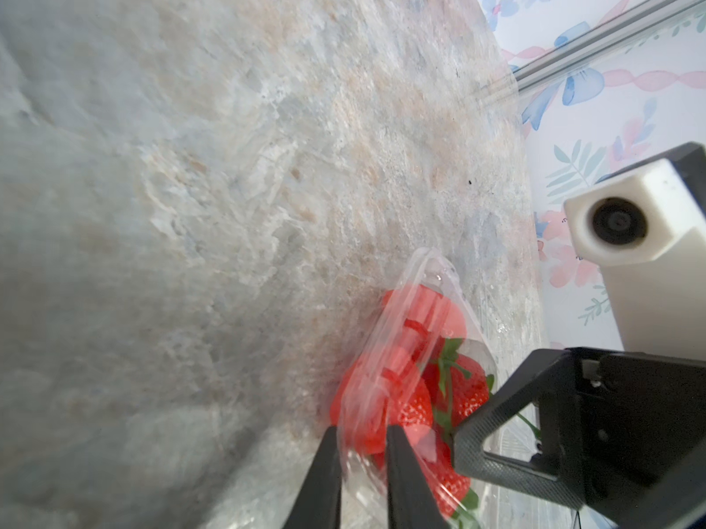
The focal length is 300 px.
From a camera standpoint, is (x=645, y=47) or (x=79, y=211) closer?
(x=79, y=211)

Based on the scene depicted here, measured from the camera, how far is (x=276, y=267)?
0.373 ft

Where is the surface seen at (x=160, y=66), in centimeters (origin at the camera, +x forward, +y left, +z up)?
(9.4, 5.9, 5.7)

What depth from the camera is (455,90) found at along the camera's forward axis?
28.8 centimetres

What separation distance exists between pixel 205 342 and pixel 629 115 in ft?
2.233

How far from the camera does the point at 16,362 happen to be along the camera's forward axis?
65mm

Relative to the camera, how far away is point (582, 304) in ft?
1.622

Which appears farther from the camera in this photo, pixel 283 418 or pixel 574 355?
pixel 574 355

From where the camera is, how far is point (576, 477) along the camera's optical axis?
5.18 inches

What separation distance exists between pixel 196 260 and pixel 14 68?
5.5 centimetres

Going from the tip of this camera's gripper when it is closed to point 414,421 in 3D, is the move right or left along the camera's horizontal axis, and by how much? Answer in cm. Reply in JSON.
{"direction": "right", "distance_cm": 2.1}

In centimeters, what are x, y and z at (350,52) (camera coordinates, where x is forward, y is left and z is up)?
(16.8, 0.1, 11.1)

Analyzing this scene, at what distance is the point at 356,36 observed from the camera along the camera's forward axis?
0.174 meters

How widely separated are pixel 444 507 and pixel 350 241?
116 mm

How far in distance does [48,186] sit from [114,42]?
0.142 ft

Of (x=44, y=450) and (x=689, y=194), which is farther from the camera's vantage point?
(x=689, y=194)

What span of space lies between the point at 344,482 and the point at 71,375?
86 millimetres

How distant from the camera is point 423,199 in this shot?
0.688ft

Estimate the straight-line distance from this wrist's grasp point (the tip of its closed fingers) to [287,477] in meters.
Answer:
0.035

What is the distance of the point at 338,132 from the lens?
15.1cm

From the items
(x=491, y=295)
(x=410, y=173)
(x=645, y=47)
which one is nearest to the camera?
(x=410, y=173)

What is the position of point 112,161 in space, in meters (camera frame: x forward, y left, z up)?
(0.082, 0.064, 0.026)

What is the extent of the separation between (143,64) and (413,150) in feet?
0.520

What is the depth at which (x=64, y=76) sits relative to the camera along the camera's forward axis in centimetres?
7.7

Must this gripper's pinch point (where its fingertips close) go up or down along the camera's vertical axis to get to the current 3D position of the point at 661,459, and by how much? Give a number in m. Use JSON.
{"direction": "down", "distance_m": 0.020}

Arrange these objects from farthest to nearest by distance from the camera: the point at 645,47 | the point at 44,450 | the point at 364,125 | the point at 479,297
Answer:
the point at 645,47, the point at 479,297, the point at 364,125, the point at 44,450

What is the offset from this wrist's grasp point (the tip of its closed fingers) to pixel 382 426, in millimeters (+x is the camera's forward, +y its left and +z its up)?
(12, -7, -4)
